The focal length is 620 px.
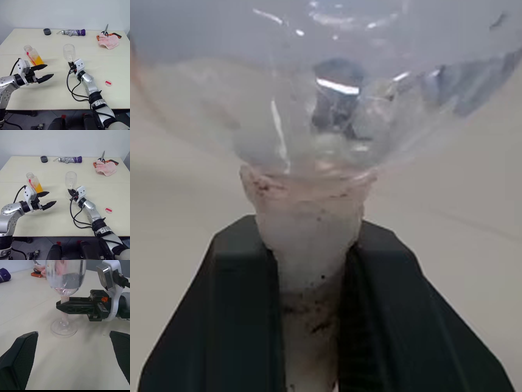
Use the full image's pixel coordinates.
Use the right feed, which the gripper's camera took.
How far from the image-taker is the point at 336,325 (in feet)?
0.272

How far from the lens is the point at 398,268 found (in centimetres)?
7.8

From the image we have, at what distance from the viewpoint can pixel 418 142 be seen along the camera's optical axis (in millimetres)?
73

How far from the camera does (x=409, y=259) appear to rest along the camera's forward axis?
0.079 metres

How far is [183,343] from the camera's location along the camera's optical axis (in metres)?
0.066

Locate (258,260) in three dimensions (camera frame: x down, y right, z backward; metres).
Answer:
(0.008, -0.008, -0.076)

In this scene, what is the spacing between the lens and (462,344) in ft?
0.228

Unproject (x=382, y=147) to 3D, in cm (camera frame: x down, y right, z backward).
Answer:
(-0.5, 0.6, -7.1)

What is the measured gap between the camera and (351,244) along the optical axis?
81 millimetres

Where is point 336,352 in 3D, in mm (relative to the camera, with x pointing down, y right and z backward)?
(21, 1, -84)

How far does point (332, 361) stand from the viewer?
0.277 feet

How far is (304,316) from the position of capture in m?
0.080
